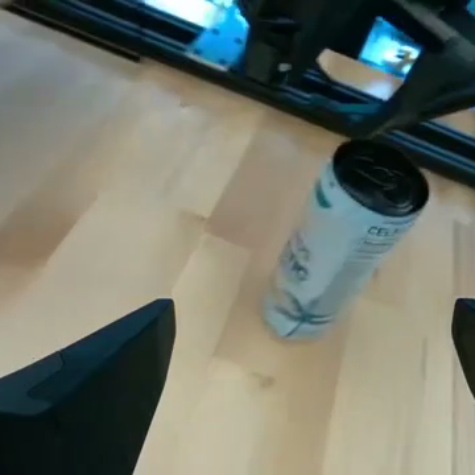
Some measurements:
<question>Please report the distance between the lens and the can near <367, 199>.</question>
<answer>approximately 0.215 m</answer>
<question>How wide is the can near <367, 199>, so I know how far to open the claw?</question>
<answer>approximately 0.051 m</answer>
